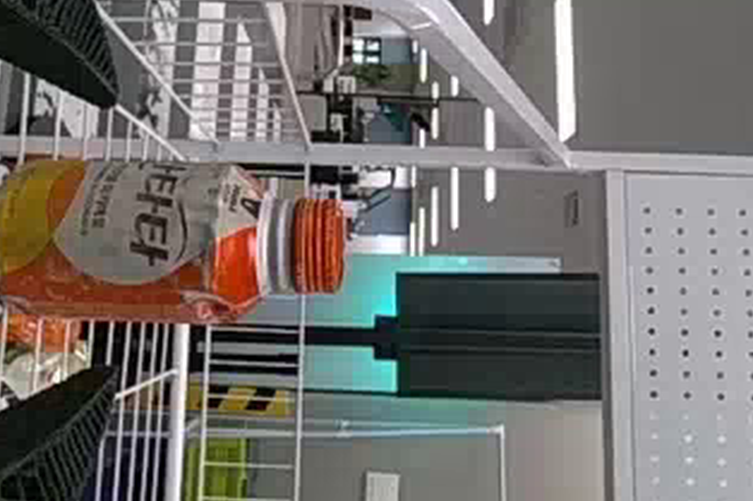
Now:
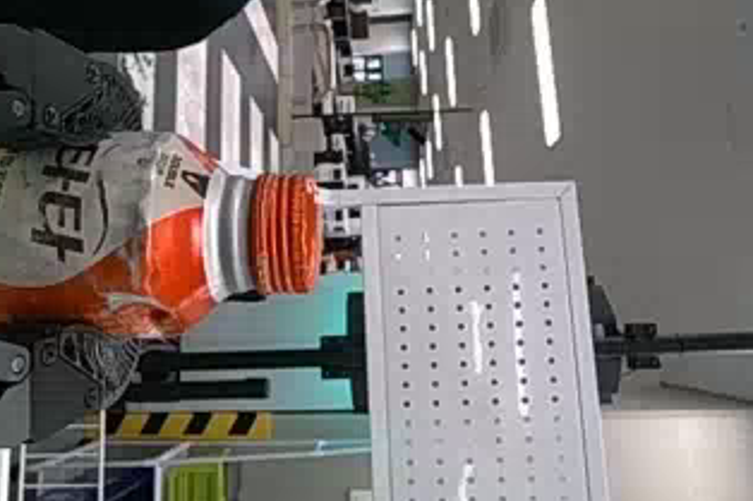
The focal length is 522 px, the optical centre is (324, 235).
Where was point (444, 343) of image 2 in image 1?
[698, 330]
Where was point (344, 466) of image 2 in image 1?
[371, 447]
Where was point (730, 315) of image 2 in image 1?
hidden
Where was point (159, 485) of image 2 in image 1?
[179, 456]
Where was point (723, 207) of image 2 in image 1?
hidden
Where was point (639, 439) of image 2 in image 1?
hidden
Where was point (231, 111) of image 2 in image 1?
[241, 81]
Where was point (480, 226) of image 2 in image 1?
[743, 203]
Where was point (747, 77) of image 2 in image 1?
out of view
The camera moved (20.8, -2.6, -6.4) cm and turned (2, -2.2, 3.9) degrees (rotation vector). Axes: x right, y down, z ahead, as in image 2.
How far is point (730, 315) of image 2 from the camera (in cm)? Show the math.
In image 1: hidden, so can't triangulate
Depth by eye: about 218.3 cm
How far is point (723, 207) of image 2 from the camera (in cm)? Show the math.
In image 1: hidden, so can't triangulate
Depth by eye: about 221.5 cm
